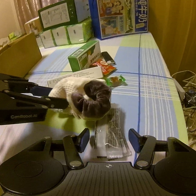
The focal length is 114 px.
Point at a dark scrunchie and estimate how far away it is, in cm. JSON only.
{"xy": [92, 100], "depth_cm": 15.4}
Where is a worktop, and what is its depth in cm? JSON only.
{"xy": [151, 89], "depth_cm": 23.6}
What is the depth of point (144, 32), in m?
0.50
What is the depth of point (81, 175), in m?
0.05
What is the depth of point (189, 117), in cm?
35.4
